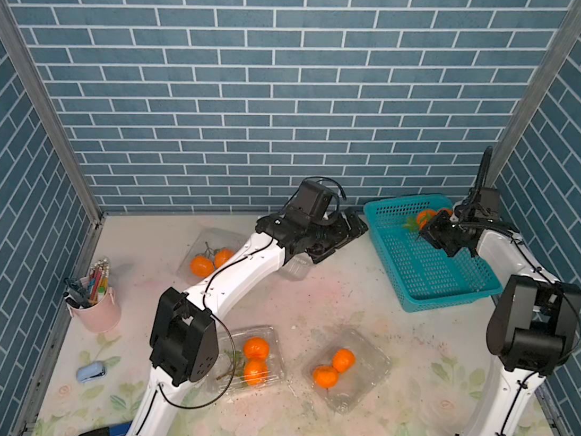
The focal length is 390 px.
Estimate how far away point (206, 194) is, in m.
1.220
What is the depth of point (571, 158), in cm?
85.7
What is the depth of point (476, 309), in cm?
102.2
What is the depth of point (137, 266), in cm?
109.7
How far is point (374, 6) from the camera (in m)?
0.811
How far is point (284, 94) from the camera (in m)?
0.962
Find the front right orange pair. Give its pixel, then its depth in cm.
(343, 360), 87.7 cm
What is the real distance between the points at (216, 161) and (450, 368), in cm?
81.2
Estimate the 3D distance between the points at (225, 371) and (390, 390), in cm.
37.9
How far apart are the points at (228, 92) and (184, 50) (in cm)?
13.6
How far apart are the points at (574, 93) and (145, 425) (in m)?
1.086
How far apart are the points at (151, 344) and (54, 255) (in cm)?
59.8
